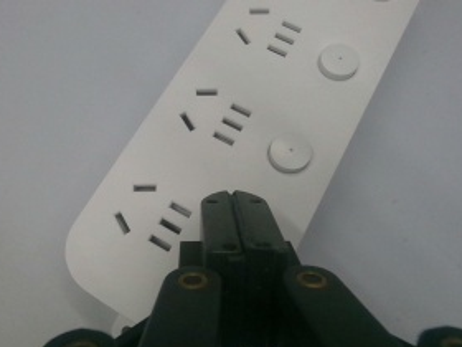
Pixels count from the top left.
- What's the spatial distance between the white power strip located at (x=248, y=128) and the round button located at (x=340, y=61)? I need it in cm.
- Just about 4.3 centimetres.
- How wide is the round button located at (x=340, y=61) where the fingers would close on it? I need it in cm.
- 1.4 centimetres, roughly.
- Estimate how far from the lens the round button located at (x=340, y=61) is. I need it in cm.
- The depth is 13.0 centimetres.
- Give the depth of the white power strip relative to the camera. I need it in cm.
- It's 12.5 centimetres away.
